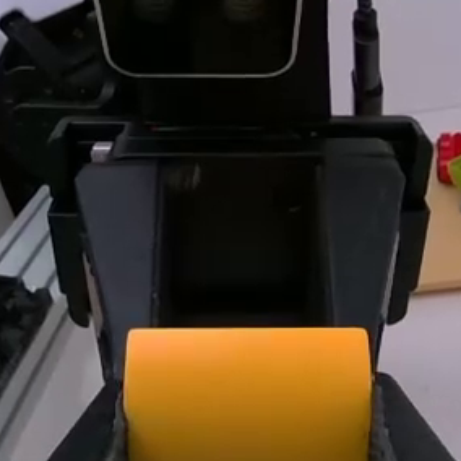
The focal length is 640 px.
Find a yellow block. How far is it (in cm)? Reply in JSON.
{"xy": [247, 419], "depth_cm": 7.9}
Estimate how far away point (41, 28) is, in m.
0.265
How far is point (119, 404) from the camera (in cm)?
8.2
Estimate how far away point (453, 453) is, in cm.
39.5
